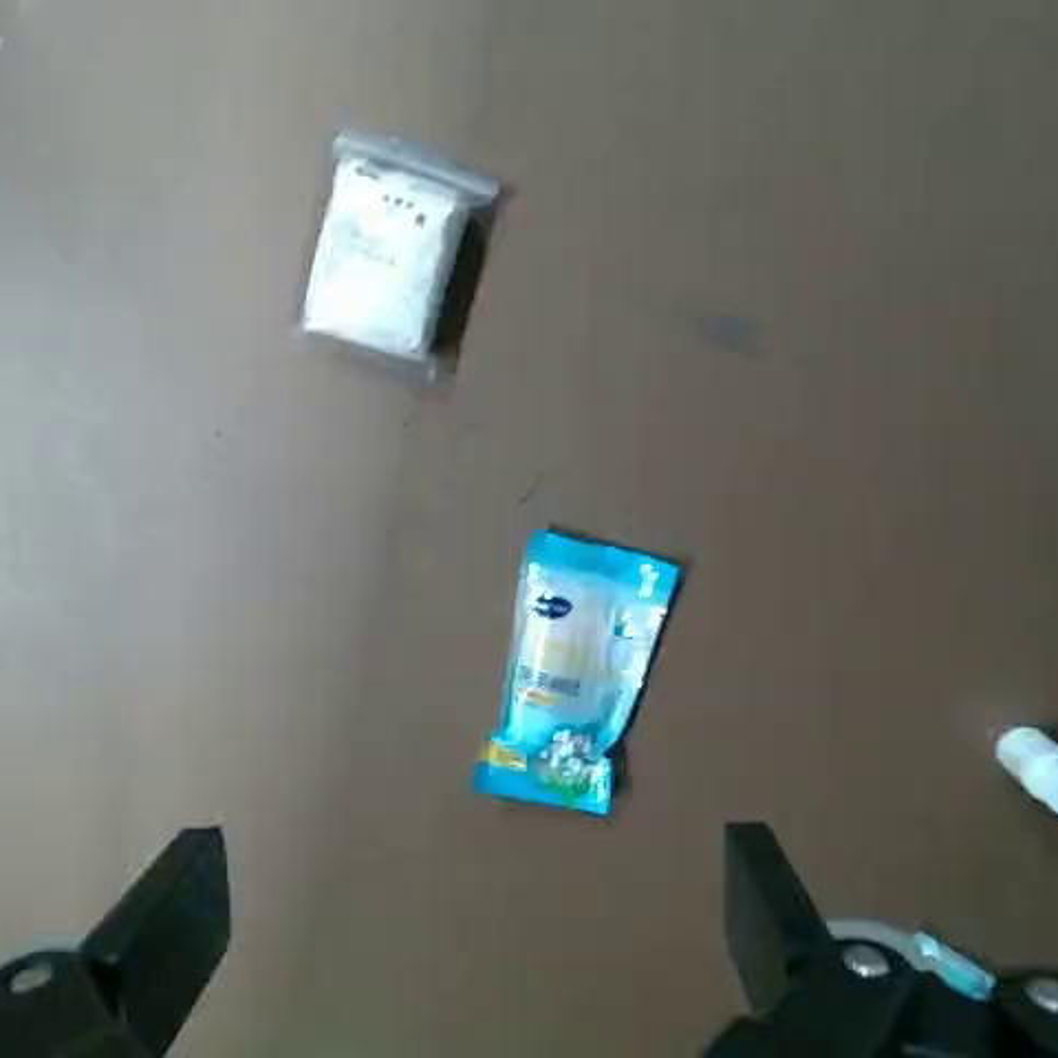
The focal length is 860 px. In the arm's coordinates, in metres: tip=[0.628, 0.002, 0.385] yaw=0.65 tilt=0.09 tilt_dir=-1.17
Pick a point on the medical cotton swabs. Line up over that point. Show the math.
Medical cotton swabs: at (576, 673)
Spot straight below the gripper: (531, 496)
Offset right in the image ~ 0.027 m
Offset up in the image ~ -0.111 m
Image right, in the arm's axes = (cos(yaw), sin(yaw)) = (cos(0.65), sin(0.65)) = (0.796, 0.605)
Image up, in the arm's axes = (-sin(yaw), cos(yaw)) = (-0.605, 0.796)
Move = offset right * image right + offset up * image up = 0.027 * (0.796, 0.605) + (-0.111) * (-0.605, 0.796) = (0.089, -0.072) m
Goal = tip + move = (0.628, 0.002) + (0.089, -0.072) = (0.717, -0.070) m
Distance to move = sqrt(0.089**2 + (-0.072)**2) = 0.114 m
Lined up before the move (within 0.02 m)? 0.114 >= 0.02, so no
